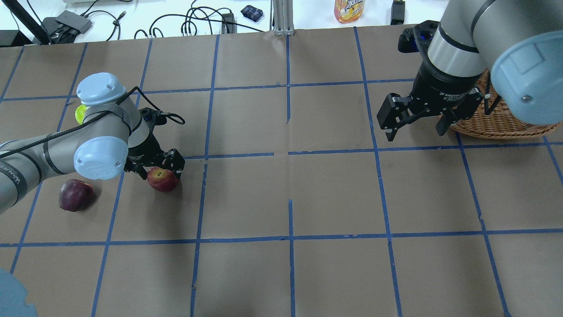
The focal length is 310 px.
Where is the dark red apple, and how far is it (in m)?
(74, 195), 0.797 m
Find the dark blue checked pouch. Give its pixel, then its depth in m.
(254, 13), 1.208 m
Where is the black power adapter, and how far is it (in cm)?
(397, 10), 115.8 cm
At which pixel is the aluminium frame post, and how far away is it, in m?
(282, 9), 0.975 m
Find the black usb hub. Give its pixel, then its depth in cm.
(71, 20), 123.5 cm
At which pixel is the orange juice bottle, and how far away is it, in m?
(345, 10), 1.146 m
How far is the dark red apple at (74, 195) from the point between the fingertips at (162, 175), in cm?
22.5
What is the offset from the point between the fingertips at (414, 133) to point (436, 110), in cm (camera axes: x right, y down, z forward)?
0.5, -3.0, -7.2
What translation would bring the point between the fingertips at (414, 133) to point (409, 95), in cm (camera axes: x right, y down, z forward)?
-4.2, -5.1, -8.3
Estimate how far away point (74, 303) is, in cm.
74.6
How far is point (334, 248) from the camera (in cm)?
76.9
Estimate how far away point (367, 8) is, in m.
1.205
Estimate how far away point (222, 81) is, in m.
0.998
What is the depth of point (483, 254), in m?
0.745
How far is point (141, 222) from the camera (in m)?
0.827
